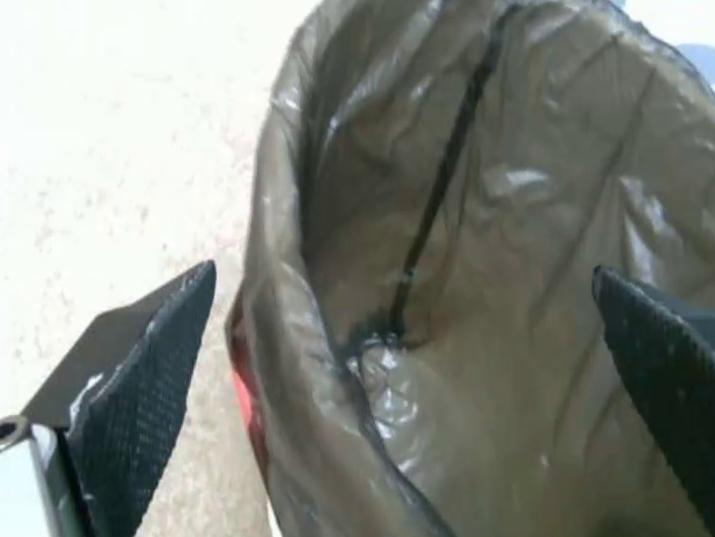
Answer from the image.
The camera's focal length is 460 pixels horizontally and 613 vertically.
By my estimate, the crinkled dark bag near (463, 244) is 326mm from the camera.
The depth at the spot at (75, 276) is 333mm.
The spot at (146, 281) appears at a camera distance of 354mm.
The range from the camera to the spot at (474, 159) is 289mm.
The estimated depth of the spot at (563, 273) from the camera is 296mm.
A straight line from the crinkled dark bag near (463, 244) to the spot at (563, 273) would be 67mm long.
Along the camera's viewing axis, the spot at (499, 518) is 331mm out.
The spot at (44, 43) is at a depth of 415mm.
